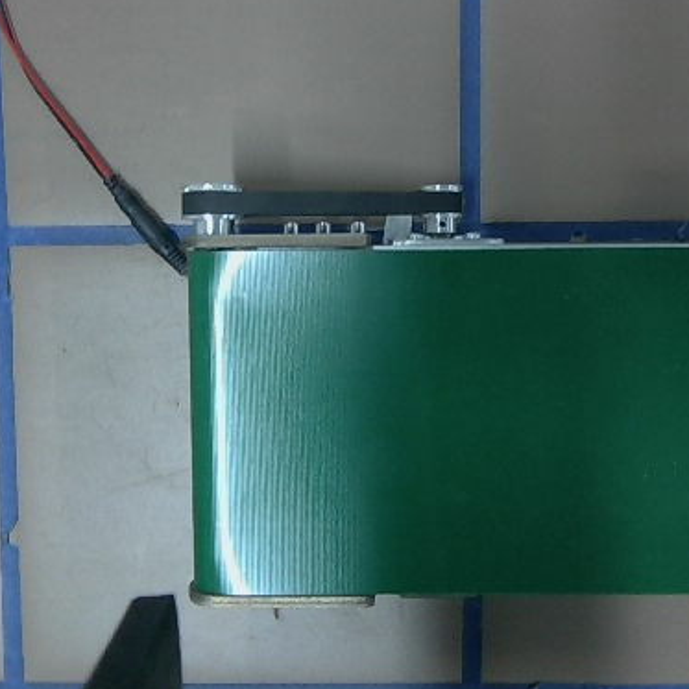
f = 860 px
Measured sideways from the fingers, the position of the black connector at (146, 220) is 124 mm left.
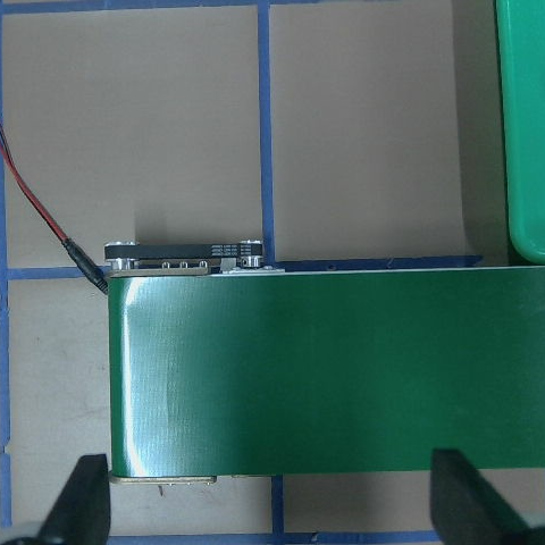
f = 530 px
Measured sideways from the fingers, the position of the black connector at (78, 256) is 143 mm left.
